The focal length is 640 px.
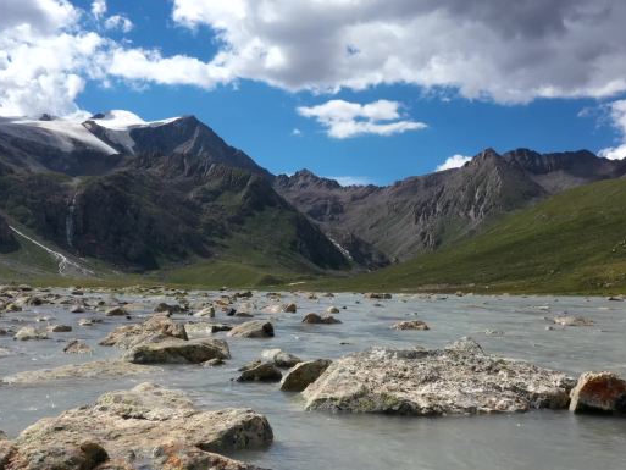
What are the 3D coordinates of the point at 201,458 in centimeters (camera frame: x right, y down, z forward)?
(-193, 387, 1103)

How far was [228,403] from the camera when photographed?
18962 mm

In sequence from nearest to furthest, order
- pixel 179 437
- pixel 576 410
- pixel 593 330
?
1. pixel 179 437
2. pixel 576 410
3. pixel 593 330

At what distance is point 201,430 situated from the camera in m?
13.9

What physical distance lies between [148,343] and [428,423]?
51.7 ft

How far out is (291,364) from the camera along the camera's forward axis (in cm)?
2684

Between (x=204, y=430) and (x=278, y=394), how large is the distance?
690 centimetres

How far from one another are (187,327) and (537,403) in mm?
31824

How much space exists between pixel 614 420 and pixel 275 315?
5092 cm

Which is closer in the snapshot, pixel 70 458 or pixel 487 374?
pixel 70 458

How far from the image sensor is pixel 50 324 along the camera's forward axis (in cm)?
5022

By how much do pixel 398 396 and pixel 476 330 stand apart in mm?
30386

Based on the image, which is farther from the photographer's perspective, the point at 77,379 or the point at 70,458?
the point at 77,379

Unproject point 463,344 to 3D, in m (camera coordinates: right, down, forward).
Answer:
(5.86, 4.30, 25.31)

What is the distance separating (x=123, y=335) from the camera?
119 ft

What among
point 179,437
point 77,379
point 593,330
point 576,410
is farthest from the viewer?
point 593,330

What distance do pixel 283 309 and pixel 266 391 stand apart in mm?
54149

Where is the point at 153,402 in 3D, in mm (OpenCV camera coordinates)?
(-4129, 4319, 16381)

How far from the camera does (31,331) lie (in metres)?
38.5

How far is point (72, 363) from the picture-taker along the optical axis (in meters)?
27.5

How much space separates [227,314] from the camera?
66.8 metres

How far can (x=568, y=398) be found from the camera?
741 inches

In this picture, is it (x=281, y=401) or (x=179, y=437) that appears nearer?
(x=179, y=437)
